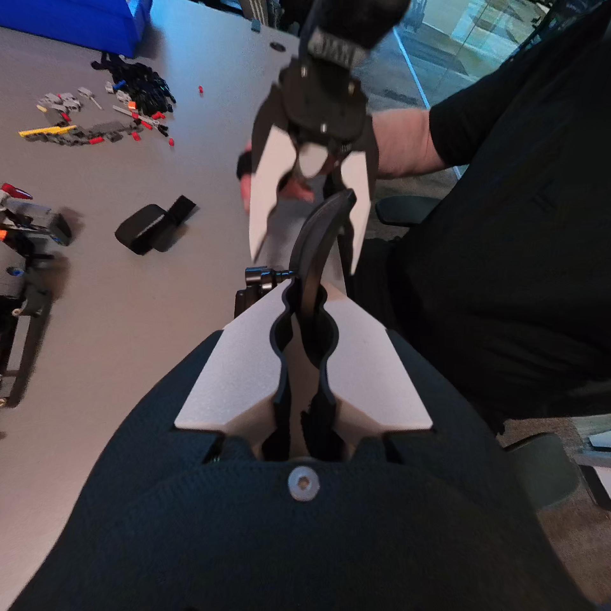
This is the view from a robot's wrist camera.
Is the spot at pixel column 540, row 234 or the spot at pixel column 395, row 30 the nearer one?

The spot at pixel column 540, row 234 is closest.

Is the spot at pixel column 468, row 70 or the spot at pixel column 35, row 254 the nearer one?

The spot at pixel column 35, row 254 is closest.

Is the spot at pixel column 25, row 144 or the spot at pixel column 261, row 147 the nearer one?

The spot at pixel column 261, row 147 is closest.

